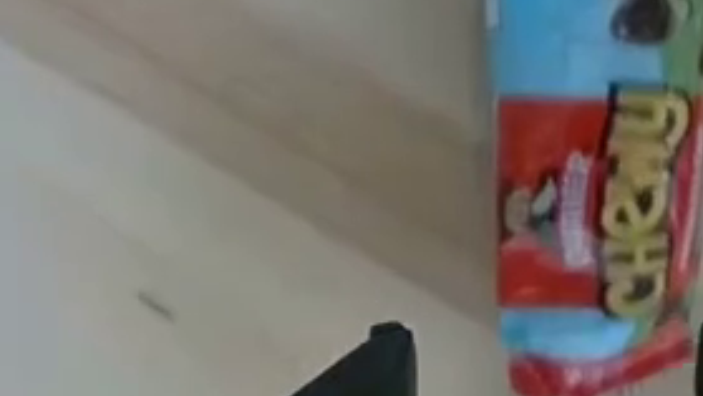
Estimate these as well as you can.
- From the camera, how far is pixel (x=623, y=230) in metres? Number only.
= 0.109
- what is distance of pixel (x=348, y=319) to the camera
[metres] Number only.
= 0.141
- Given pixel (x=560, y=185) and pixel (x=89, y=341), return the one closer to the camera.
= pixel (x=560, y=185)
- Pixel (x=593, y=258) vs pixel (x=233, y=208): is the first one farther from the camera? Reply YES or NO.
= NO
